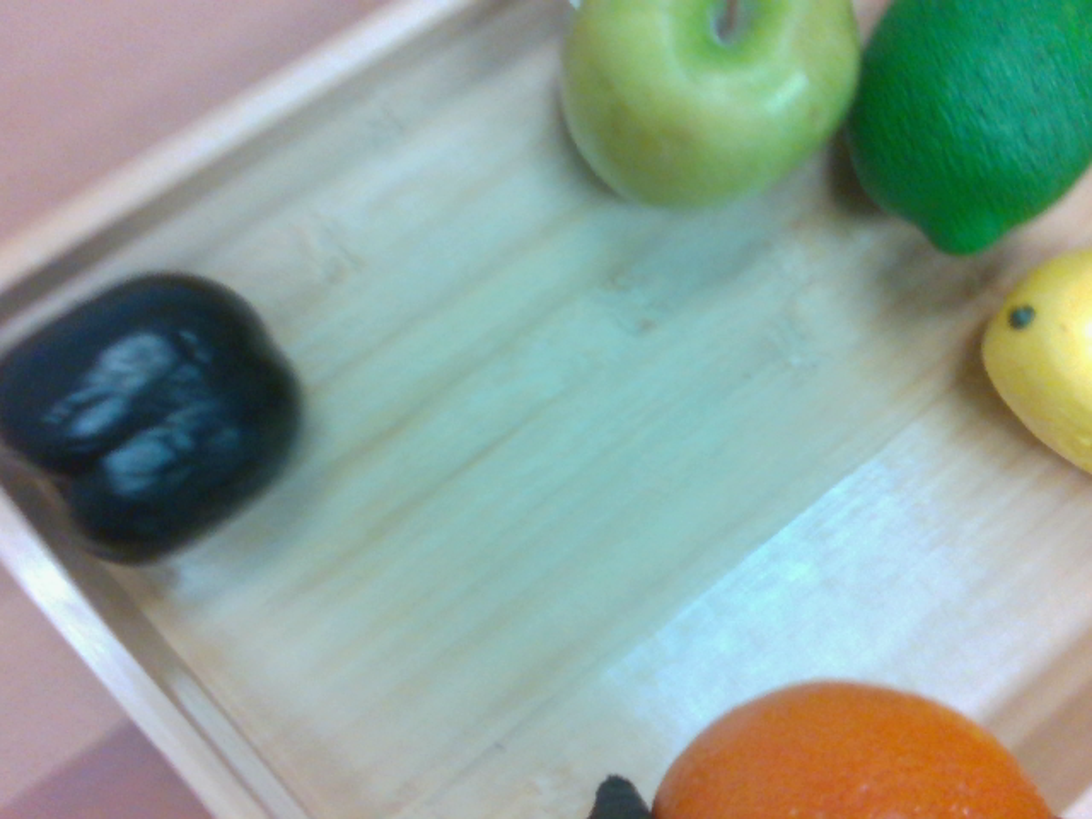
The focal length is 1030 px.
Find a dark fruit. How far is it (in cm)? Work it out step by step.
Location: (145, 412)
Opposite edges: (52, 476), (261, 329)
Size in pixels = √((261 − 52)² + (476 − 329)²) = 256 px
Actual size ≈ 5.3 cm
Distance = focal length × actual size ÷ size in pixels = 1030 × 5.3 ÷ 256 = 21.3 cm
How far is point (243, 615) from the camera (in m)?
0.252
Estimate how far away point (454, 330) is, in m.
0.266
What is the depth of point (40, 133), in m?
0.259
